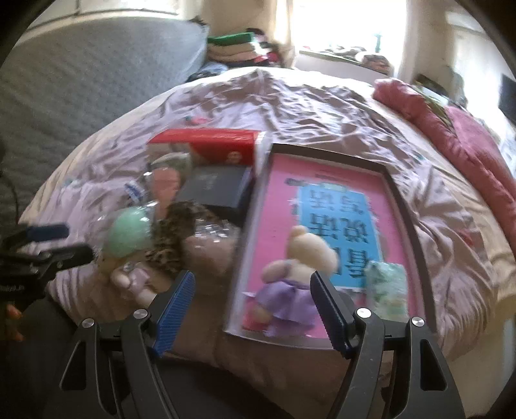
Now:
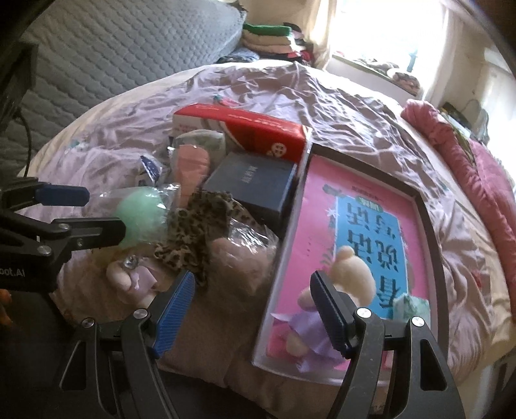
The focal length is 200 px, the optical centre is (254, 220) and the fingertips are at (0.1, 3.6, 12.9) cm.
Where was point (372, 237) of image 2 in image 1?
[337, 216]
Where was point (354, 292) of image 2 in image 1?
[309, 263]
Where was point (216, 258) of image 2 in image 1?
[189, 252]
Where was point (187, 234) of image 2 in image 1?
[168, 237]
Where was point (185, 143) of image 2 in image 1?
[158, 167]
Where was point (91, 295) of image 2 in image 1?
[101, 303]
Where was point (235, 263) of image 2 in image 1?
[204, 253]
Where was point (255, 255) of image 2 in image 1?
[219, 245]
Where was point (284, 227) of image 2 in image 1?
[244, 220]
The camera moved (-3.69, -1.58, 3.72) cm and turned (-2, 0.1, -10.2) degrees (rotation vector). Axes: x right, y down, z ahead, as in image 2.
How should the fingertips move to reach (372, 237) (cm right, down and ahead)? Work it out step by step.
Match in image 1: (337, 216)
Lens distortion: too large to triangulate
Estimated depth ≈ 22.4 cm
Right of the camera ≈ 15.2 cm
Down from the camera ≈ 2.2 cm
From the fingertips = (right, down, depth) - fingertips = (15.2, 2.2, 22.4) - (0.1, 3.6, 12.9) = (15.1, -1.4, 9.5) cm
If I closed now, would that point be between the fingertips? no
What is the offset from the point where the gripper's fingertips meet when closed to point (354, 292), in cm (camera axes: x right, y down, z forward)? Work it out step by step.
Match in image 1: (309, 263)
Lens distortion: too large to triangulate
Estimated depth ≈ 13.8 cm
Right of the camera ≈ 8.0 cm
Down from the camera ≈ 5.7 cm
From the fingertips = (right, down, depth) - fingertips = (8.0, 5.7, 13.8) - (0.1, 3.6, 12.9) = (7.9, 2.1, 0.9) cm
If I closed now, would that point be between the fingertips? no
